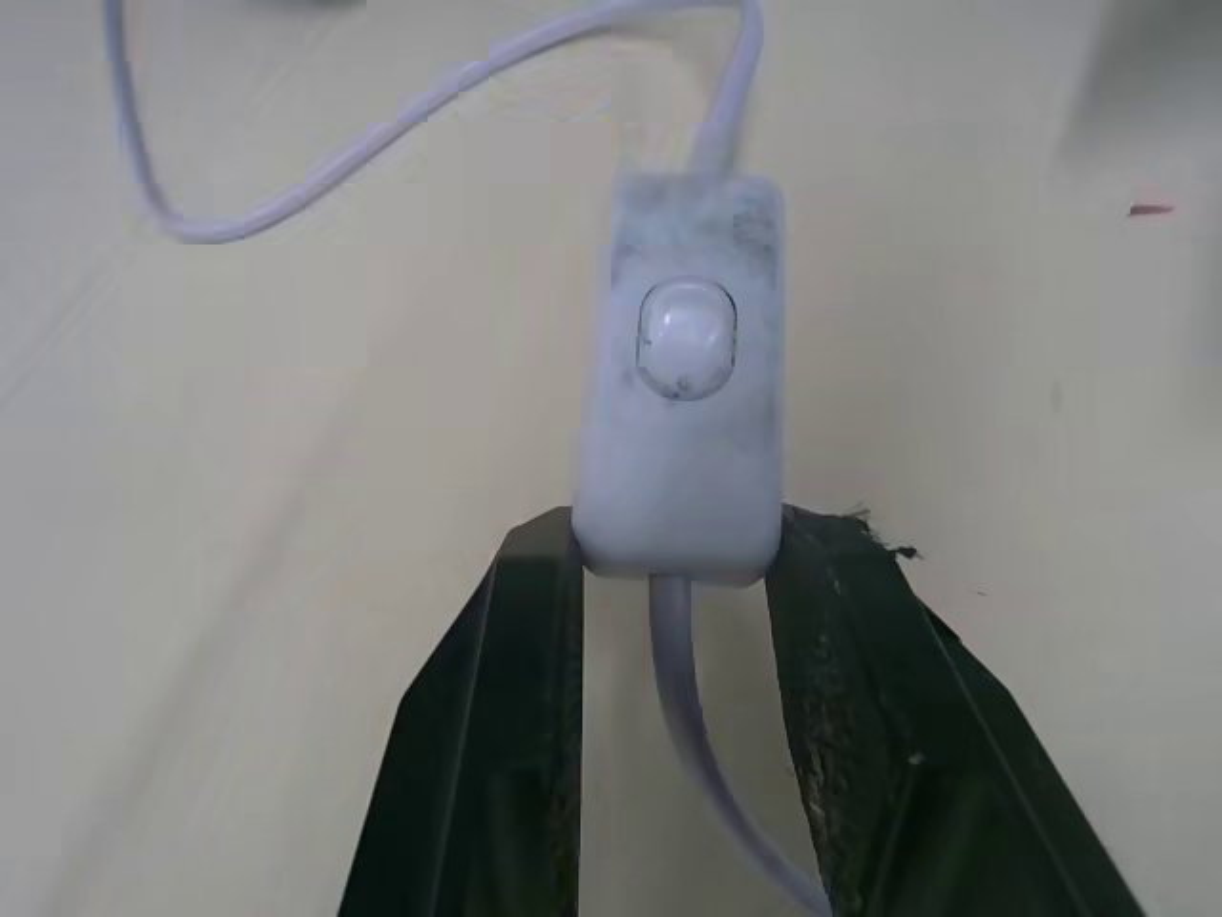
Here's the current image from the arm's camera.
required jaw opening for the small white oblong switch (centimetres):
1
